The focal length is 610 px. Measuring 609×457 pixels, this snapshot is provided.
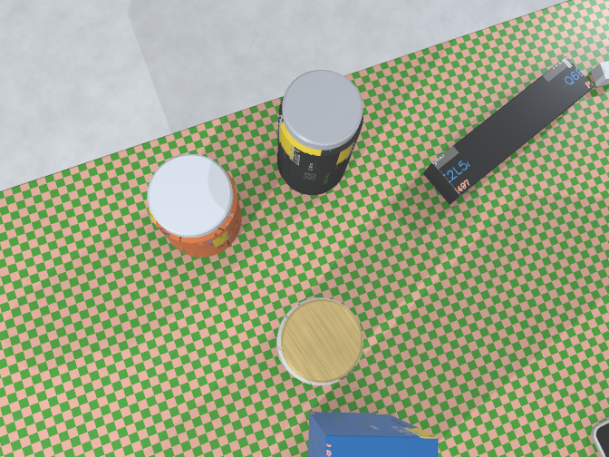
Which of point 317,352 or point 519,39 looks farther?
point 519,39

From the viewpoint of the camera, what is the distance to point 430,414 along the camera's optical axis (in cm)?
60.8

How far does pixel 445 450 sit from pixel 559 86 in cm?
39.4

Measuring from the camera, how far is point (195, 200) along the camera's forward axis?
1.750 ft

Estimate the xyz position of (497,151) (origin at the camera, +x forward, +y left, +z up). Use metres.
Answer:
(0.627, -0.198, 0.079)

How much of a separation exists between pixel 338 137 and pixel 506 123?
0.228 metres

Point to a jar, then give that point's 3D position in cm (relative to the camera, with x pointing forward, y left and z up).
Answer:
(320, 341), at (48.9, -1.3, -9.0)

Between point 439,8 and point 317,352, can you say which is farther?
point 439,8

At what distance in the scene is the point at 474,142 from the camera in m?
0.628

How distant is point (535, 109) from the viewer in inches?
25.17

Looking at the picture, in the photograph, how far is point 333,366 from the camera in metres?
0.485

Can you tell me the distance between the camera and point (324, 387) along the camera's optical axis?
0.609m

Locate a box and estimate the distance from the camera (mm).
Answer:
(507, 130), 633 mm

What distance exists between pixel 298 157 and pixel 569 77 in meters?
0.324

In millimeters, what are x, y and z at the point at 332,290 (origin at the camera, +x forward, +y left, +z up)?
(629, -28, -64)

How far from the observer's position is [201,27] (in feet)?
4.640

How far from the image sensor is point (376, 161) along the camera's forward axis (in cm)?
66.0

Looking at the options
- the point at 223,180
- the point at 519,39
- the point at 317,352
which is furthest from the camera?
the point at 519,39

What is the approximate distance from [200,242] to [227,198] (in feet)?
0.160
